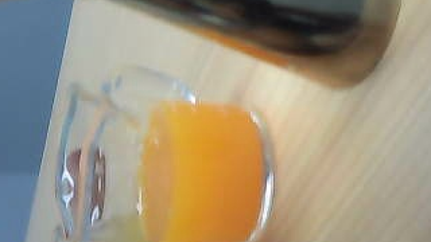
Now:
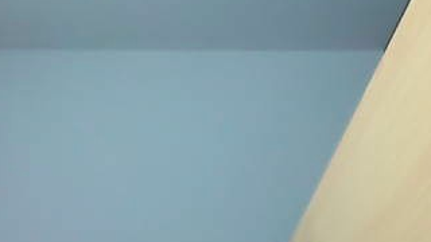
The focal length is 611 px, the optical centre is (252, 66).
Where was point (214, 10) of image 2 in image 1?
out of view
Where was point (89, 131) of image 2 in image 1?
out of view
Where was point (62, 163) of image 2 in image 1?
out of view
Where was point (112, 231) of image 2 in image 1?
out of view
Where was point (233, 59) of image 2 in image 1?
out of view
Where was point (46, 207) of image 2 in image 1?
out of view
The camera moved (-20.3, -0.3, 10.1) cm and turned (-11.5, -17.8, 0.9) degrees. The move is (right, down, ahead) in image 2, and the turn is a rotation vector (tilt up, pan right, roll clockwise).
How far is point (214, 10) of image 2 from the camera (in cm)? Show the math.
Same point in image 1: out of view, so can't triangulate
Depth by eye ≈ 264.5 cm
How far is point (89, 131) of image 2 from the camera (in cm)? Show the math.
Same point in image 1: out of view, so can't triangulate
Depth by eye ≈ 259.3 cm
